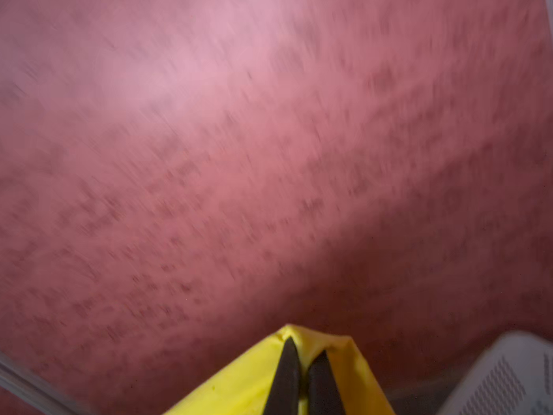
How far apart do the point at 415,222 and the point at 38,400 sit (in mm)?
962

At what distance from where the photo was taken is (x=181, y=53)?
326 mm

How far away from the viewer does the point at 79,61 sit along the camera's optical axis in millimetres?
346

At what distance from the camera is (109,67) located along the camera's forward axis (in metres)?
0.34

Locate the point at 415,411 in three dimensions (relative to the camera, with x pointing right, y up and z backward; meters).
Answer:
(0.284, -0.386, -0.523)

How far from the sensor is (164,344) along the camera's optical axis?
1.928ft

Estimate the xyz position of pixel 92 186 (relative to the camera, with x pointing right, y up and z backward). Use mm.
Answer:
(-273, 30, -424)

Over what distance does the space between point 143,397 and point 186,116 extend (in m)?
0.68

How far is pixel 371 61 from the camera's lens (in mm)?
308

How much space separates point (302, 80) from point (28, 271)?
584 mm

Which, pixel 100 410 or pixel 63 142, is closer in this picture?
pixel 63 142

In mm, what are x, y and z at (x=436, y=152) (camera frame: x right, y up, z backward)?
(220, 71, -346)

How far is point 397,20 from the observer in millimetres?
288

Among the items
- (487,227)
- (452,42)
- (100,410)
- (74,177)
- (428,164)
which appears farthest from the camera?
(100,410)

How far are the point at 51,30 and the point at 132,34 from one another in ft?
0.31

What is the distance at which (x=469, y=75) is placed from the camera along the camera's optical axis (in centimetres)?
30.3

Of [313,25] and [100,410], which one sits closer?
[313,25]

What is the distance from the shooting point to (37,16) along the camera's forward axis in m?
0.33

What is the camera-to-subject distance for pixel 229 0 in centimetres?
29.6

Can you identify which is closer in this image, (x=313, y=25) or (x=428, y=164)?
(x=313, y=25)

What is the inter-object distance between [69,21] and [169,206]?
9.32 inches

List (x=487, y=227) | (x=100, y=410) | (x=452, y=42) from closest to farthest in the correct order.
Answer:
(x=452, y=42)
(x=487, y=227)
(x=100, y=410)

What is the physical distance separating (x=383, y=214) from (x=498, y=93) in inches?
8.01
